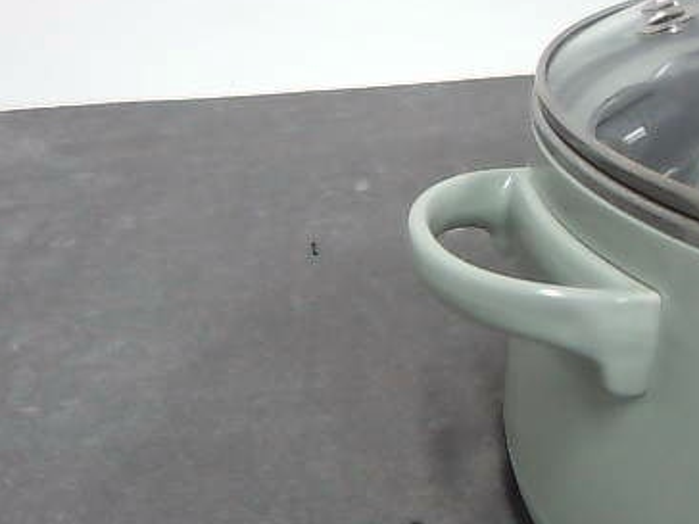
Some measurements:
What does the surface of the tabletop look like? It is dark grey with faint, lighter mottling and a small dark mark.
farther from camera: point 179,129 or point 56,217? point 179,129
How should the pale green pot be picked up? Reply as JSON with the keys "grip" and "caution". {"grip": "hold it firmly by its side handles", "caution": "keep it level so the lid does not slide off"}
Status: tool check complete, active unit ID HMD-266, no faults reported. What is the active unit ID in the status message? The active unit ID is HMD-266.
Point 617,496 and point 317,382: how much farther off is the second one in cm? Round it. 17 centimetres
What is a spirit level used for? A spirit level is used to check whether a surface is perfectly horizontal or vertical.
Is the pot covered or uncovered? Covered with a lid
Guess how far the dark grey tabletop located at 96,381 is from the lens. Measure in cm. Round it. 38 centimetres
